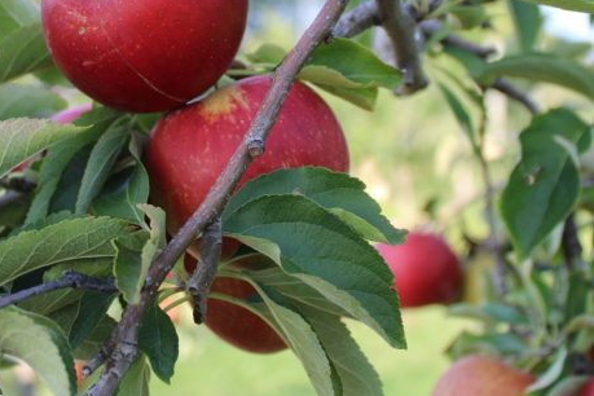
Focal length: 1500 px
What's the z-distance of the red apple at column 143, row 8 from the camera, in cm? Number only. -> 55.9
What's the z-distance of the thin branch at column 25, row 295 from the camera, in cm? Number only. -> 48.4
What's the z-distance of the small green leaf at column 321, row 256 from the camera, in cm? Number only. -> 51.1
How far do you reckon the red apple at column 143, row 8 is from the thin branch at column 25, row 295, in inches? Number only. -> 5.0
